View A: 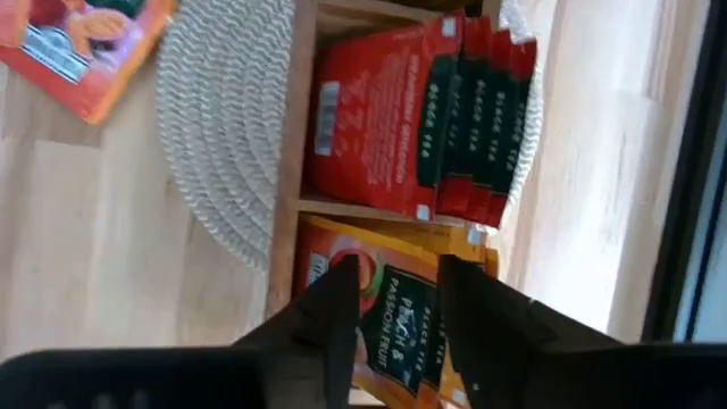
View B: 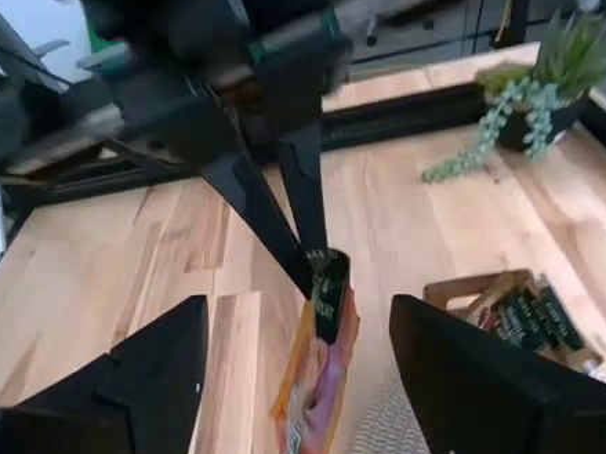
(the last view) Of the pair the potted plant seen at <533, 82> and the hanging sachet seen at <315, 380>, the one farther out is the potted plant.
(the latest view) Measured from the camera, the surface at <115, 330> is 16.8 inches away.
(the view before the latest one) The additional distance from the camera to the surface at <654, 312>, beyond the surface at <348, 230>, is 3.1 inches.
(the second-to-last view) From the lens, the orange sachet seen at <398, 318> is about 5.4 inches away.
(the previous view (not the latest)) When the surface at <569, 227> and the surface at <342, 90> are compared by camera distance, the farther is the surface at <569, 227>.
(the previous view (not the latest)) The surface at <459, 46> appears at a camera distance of 4.7 inches.
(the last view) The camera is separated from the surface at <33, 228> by 23.4 inches.
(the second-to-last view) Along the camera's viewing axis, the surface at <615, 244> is 8.7 inches out.
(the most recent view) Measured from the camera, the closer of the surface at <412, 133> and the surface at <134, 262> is the surface at <134, 262>.
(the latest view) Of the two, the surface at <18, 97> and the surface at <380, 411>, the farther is the surface at <380, 411>.
